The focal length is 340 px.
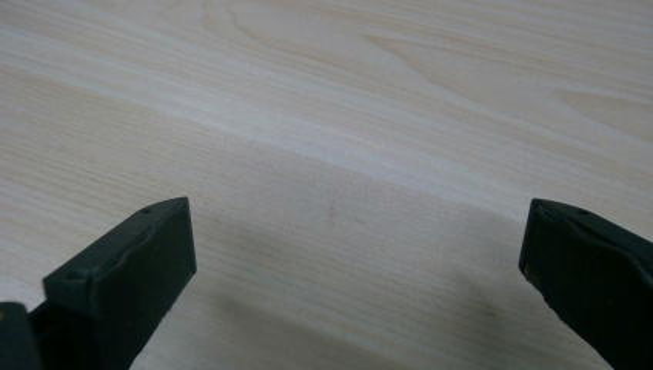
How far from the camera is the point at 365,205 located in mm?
118

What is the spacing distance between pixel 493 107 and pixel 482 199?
0.043 m

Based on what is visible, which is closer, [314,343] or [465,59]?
[314,343]

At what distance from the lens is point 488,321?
0.102m

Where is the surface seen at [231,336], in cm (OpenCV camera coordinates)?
(-2.8, 4.5, 9.9)

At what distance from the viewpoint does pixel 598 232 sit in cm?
6.7

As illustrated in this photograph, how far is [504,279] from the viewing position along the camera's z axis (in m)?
0.107

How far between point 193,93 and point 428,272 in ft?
0.377

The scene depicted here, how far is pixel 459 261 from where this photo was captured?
11.0 cm

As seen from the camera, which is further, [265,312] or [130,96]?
[130,96]

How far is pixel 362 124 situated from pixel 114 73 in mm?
109

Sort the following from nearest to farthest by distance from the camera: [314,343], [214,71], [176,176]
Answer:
[314,343] → [176,176] → [214,71]

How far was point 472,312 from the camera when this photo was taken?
0.337 feet

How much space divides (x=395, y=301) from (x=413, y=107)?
0.077m

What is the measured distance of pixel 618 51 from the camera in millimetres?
152

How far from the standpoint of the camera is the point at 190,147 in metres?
0.127

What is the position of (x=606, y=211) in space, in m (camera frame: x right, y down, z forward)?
(0.099, 0.010, 0.118)

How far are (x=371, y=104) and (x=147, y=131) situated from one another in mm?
90

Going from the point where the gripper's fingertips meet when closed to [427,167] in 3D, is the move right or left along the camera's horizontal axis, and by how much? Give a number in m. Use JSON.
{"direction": "right", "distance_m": 0.029}

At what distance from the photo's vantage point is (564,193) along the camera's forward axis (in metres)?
0.121

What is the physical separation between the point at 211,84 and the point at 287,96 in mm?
33

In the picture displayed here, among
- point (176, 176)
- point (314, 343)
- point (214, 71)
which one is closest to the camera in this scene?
point (314, 343)

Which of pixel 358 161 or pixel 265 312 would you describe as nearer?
pixel 265 312

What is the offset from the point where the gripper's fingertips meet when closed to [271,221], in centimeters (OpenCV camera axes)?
(-2.7, 0.6, 0.3)

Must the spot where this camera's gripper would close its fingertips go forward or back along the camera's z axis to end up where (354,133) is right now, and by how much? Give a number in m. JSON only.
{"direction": "forward", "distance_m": 0.019}

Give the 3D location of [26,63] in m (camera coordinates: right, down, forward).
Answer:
(-0.131, -0.053, 0.146)

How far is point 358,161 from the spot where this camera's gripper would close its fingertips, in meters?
0.020
